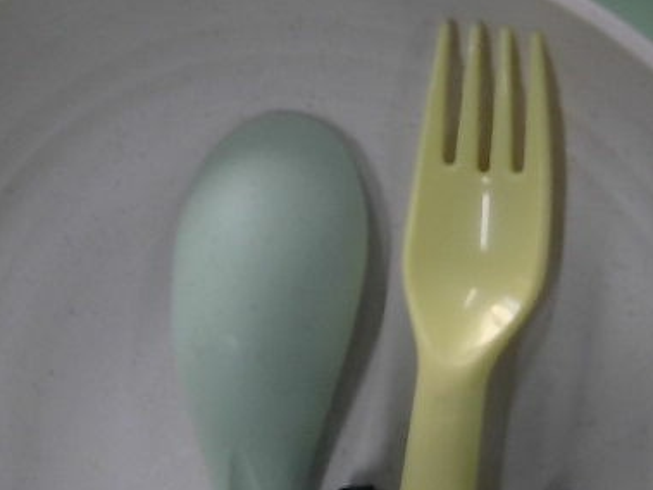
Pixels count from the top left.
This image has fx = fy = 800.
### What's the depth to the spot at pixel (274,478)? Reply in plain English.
It's roughly 14.3cm from the lens.

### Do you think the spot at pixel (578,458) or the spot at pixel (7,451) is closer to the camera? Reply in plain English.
The spot at pixel (578,458) is closer.

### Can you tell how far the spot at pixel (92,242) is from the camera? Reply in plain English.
Its depth is about 15.5cm.

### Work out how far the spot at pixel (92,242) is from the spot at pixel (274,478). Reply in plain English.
It comes to 5.6cm.

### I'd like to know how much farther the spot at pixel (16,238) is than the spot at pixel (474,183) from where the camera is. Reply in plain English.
Approximately 2.3cm.

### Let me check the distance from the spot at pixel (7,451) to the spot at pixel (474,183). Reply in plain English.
Straight line: 10.8cm.

